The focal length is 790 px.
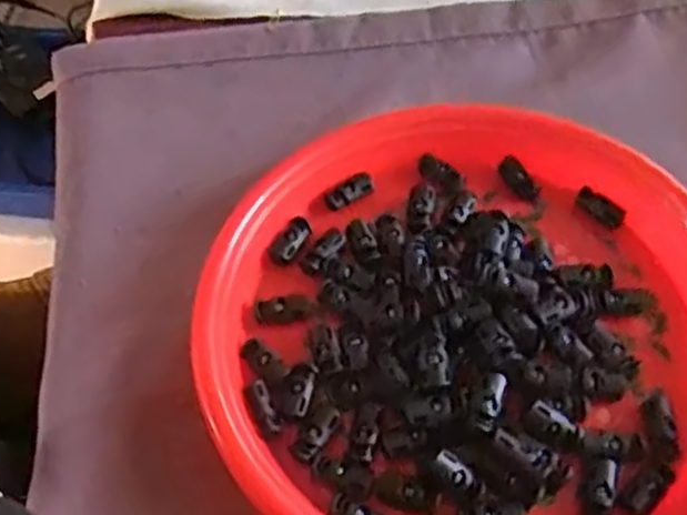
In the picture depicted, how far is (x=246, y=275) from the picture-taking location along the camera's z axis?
1.301 feet

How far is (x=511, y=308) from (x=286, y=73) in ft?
0.722

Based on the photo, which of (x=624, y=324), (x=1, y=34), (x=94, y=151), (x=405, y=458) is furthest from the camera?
(x=1, y=34)

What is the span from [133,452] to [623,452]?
221mm

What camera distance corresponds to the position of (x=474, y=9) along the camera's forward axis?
0.513 meters

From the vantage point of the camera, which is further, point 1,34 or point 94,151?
point 1,34

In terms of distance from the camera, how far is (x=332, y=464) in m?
0.346

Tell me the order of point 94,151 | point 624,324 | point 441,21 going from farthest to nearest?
1. point 441,21
2. point 94,151
3. point 624,324

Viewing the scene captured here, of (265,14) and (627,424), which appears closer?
(627,424)

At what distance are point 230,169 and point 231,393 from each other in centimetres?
15.3

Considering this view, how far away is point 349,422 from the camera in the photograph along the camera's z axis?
0.357 metres

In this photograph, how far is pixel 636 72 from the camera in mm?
480

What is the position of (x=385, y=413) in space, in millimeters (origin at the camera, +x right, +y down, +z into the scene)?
(19, 71, 358)

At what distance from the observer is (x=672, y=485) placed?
13.34 inches

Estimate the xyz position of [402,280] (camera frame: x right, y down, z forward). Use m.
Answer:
(0.029, 0.011, 0.392)

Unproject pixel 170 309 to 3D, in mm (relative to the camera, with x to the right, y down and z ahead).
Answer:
(-89, 27, 404)

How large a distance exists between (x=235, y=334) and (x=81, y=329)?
0.261 feet

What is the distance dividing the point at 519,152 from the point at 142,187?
0.702 ft

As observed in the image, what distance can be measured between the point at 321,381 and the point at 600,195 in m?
0.184

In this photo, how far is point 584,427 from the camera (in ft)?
1.157

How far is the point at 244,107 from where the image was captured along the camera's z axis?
0.483m

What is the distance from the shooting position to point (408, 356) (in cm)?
36.8

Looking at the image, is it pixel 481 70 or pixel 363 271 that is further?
pixel 481 70
